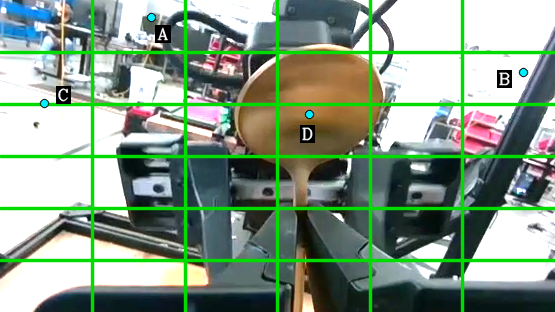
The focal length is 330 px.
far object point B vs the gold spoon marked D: point B
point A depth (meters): 4.8
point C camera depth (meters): 4.2
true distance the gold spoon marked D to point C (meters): 5.2
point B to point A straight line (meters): 5.5
